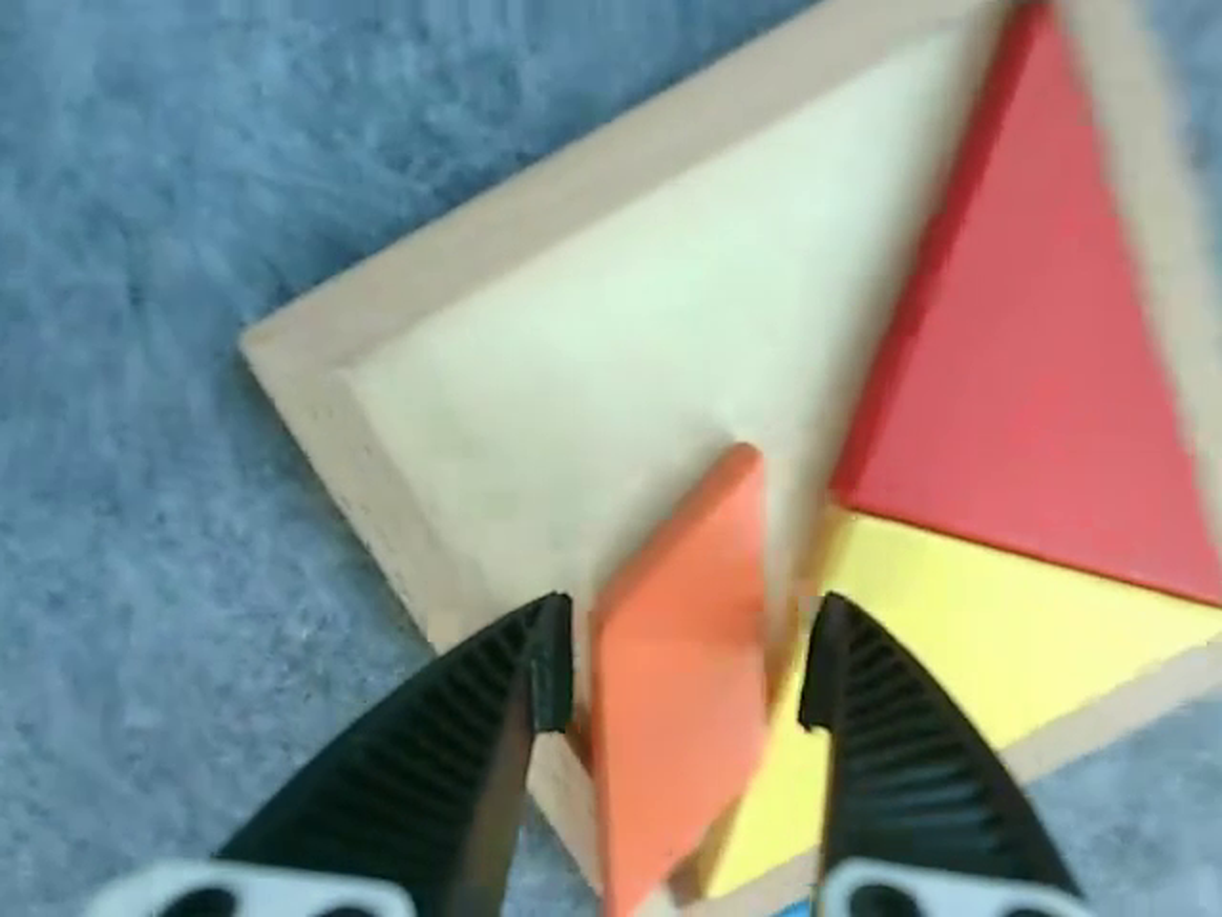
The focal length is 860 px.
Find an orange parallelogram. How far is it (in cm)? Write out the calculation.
Position in the image: (669, 767)
Opposite edges: (594, 683), (764, 679)
Apparent span = √((764 - 594)² + (683 - 679)²) = 170 px
Actual span ≈ 2.7 cm
Distance from the camera = focal length · actual span / apparent span = 860 · 2.7 / 170 = 13.7 cm
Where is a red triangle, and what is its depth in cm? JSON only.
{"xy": [1032, 383], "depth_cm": 12.4}
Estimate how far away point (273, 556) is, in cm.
12.8
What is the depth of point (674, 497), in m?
0.131
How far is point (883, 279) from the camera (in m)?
0.127
